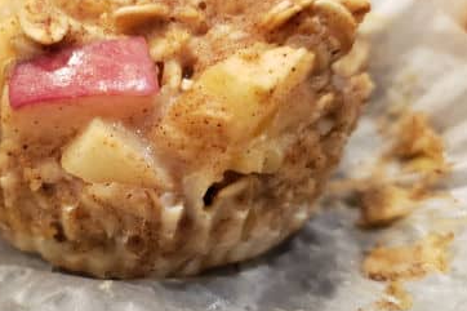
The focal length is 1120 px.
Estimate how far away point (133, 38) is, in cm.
17.4
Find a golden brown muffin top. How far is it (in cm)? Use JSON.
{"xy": [158, 14], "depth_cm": 17.5}
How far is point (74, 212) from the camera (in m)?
0.173
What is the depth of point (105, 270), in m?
0.180
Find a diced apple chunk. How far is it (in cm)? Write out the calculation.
Position in the image: (232, 102)
Opposite edges: (169, 149), (307, 50)
Size in pixels = sqrt((307 - 169)**2 + (149 - 50)**2) = 170 px
Actual size ~ 2.5 cm
Depth = focal length * actual size / size in pixels = 1120 * 2.5 / 170 = 16.5 cm
